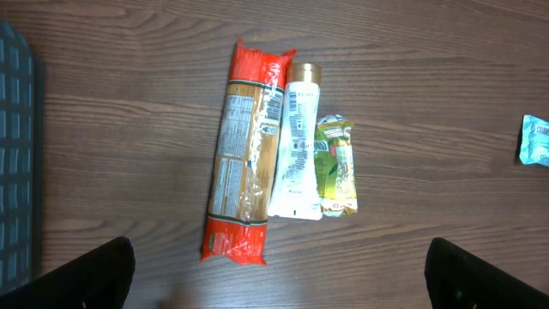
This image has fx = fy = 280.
Estimate the distance from the camera to the pasta packet @ column 235, row 234.
[a] 36.0 cm
[b] 151.4 cm
[c] 73.8 cm
Answer: [a]
Please estimate how far the green snack pouch @ column 334, row 167 lies ahead of the gripper tips along its pointing axis.
[a] 25.8 cm
[b] 12.6 cm
[c] 52.7 cm
[d] 107.5 cm
Answer: [a]
Side of the pasta packet @ column 235, row 234 with respect to the end effector: left or right?
[a] left
[b] right
Answer: [a]
